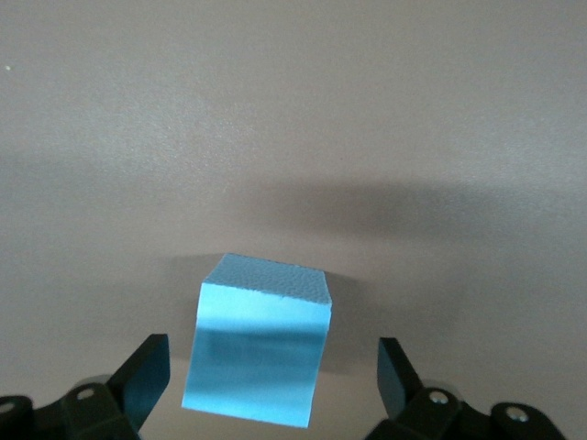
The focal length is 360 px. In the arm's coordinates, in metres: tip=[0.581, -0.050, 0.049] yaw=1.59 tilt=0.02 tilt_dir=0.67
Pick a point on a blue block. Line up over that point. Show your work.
Blue block: at (263, 311)
Where the gripper would land: (274, 358)
Offset right in the picture ≈ -0.002 m
Offset up in the picture ≈ 0.027 m
Picture right, in the arm's axes = (cos(yaw), sin(yaw)) = (cos(1.59), sin(1.59)) = (-0.019, 1.000)
Picture up, in the arm's axes = (-sin(yaw), cos(yaw)) = (-1.000, -0.019)
Move = offset right × picture right + offset up × picture up = -0.002 × (-0.019, 1.000) + 0.027 × (-1.000, -0.019) = (-0.027, -0.003) m
New position = tip + move = (0.581, -0.050) + (-0.027, -0.003) = (0.554, -0.053) m
Distance to move = √((-0.027)² + (-0.003)²) = 0.027 m
Lined up already (within 0.02 m)? 0.027 ≥ 0.02, so no
